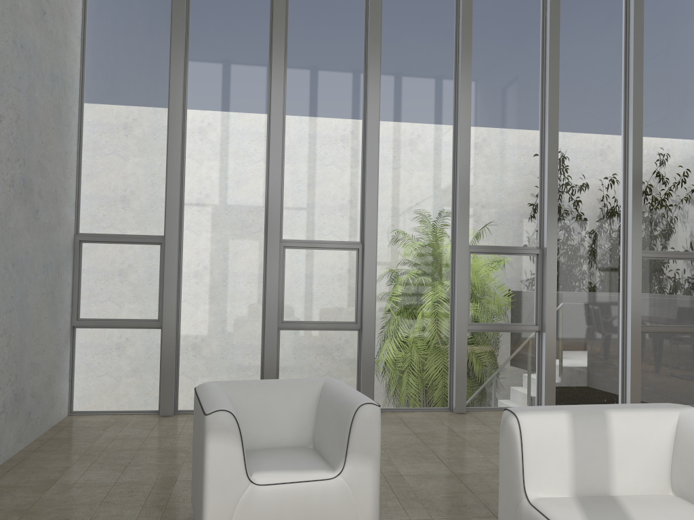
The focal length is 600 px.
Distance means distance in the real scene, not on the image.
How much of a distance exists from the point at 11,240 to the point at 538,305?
4.65m

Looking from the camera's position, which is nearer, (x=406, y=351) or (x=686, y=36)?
(x=406, y=351)

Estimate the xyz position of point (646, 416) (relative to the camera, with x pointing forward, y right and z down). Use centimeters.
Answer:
(272, 136, 71)

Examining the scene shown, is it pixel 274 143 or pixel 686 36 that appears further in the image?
pixel 686 36

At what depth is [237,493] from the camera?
8.52ft

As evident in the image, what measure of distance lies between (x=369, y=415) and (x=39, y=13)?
3833mm

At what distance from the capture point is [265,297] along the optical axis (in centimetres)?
562

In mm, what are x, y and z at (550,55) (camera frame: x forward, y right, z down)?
(6004, 2035, -2041)

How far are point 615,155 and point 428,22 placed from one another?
7.73 feet

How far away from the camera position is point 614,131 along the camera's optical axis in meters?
6.21

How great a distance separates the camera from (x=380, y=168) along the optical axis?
19.2ft

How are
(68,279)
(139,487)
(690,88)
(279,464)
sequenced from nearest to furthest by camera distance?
(279,464) < (139,487) < (68,279) < (690,88)

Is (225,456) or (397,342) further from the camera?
(397,342)

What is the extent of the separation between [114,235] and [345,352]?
2.40 meters

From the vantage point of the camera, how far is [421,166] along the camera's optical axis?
590 centimetres

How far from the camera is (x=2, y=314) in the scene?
3.92 meters

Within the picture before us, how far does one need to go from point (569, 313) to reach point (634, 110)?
2.18 m

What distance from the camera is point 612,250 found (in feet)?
20.2

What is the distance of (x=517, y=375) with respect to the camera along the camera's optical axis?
5.99 metres

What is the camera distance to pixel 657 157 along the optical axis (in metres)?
6.27

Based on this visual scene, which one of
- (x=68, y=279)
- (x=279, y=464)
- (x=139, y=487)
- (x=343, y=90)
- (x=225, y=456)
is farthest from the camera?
(x=343, y=90)

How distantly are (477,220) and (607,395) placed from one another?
224 centimetres

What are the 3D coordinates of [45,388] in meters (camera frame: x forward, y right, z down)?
(4.74, -2.38, 1.02)
